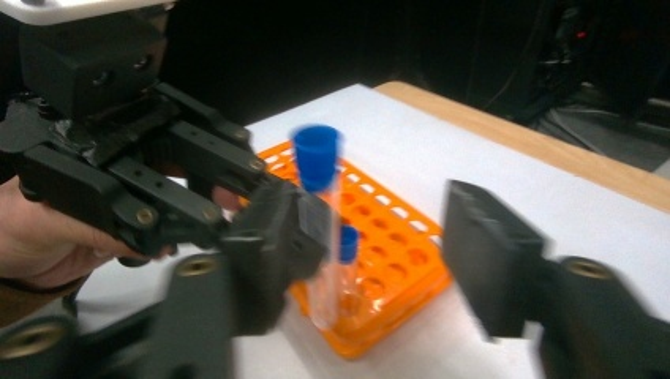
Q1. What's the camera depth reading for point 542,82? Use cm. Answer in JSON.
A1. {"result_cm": 159.2}

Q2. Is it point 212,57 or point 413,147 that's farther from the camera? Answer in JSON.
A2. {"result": "point 212,57"}

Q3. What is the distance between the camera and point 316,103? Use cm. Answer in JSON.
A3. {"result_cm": 60.6}

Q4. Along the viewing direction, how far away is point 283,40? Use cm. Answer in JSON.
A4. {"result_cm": 115.9}

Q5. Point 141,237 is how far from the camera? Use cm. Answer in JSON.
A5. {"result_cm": 12.3}

